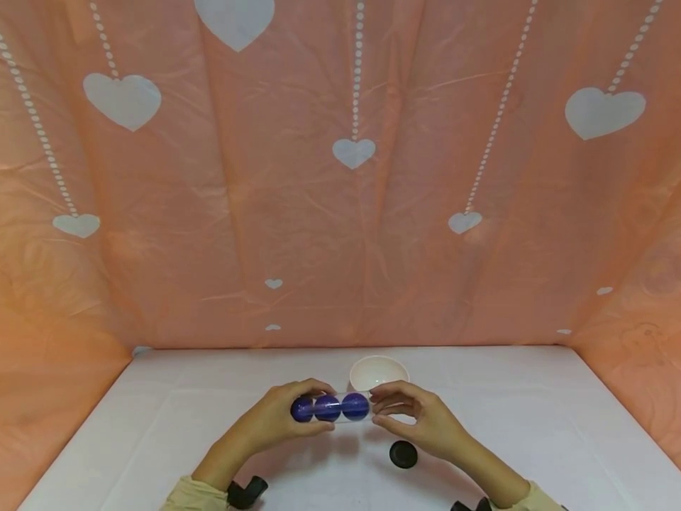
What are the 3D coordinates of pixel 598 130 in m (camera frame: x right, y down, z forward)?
(0.349, -0.188, 0.450)

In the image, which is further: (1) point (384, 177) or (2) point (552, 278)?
(2) point (552, 278)

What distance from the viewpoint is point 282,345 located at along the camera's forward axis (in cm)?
77.0

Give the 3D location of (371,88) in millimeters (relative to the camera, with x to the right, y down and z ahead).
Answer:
(39, -231, 417)

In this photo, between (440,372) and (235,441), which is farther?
(440,372)

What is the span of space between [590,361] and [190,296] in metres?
0.859

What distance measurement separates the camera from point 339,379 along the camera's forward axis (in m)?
0.714

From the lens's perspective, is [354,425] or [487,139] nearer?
[487,139]

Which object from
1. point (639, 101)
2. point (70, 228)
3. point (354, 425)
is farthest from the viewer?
point (354, 425)

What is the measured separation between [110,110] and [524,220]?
0.630m

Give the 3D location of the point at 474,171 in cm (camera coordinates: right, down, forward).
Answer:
(20.8, -14.5, 51.8)

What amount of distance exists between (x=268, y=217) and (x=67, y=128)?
284 mm

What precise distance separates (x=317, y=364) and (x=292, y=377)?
65 millimetres

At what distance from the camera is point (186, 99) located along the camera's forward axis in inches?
16.44

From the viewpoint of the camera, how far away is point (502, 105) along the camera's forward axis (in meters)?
0.455

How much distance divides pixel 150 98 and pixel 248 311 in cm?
42.3

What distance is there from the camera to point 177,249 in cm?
55.6

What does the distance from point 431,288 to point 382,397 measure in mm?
251

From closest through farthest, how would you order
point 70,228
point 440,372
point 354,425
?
point 70,228 < point 354,425 < point 440,372

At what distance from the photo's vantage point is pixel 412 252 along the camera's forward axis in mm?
592

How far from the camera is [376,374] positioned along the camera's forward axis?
0.641 meters

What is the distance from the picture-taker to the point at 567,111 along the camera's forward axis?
0.446 m

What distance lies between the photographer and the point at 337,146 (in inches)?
18.12
